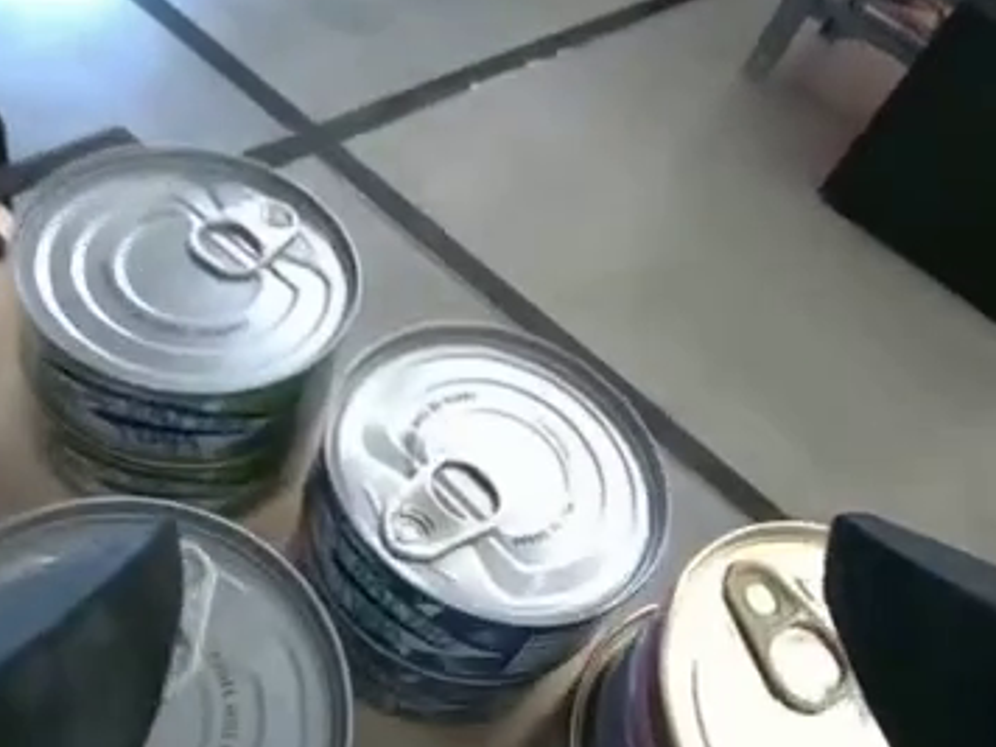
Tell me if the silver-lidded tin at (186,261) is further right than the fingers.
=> no
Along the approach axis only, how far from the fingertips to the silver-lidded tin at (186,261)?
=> Around 0.142 metres to go.
